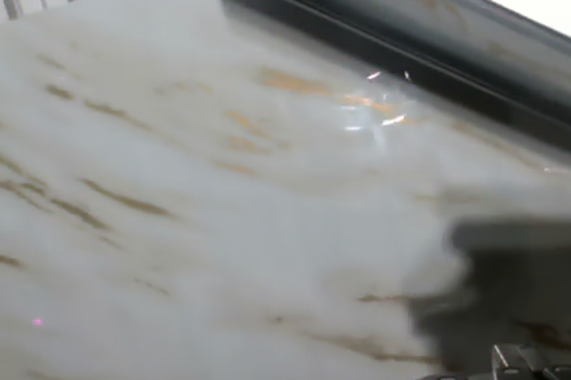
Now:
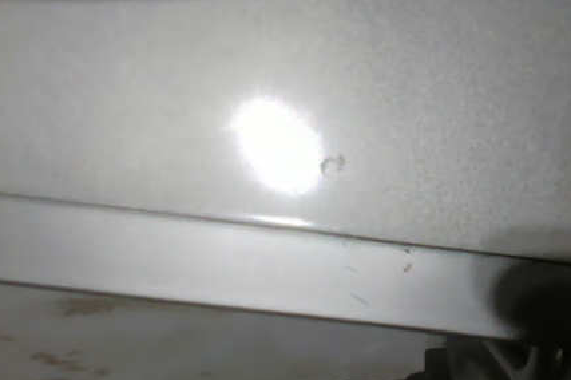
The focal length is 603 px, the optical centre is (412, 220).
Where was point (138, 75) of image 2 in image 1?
out of view
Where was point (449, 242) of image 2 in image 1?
out of view
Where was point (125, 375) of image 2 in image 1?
[304, 152]
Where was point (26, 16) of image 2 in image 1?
out of view
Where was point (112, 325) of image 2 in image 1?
[304, 105]
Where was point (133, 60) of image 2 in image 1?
out of view
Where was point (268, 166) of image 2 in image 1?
out of view
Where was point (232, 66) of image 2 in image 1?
out of view
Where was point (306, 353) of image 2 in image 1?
[464, 180]
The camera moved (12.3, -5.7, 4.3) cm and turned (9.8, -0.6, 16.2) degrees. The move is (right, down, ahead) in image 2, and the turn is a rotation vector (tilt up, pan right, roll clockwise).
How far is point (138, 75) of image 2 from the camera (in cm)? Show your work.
In image 1: out of view, so can't triangulate
Estimated depth ≈ 16.2 cm
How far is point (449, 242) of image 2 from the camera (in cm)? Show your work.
In image 1: out of view, so can't triangulate
Estimated depth ≈ 16.4 cm
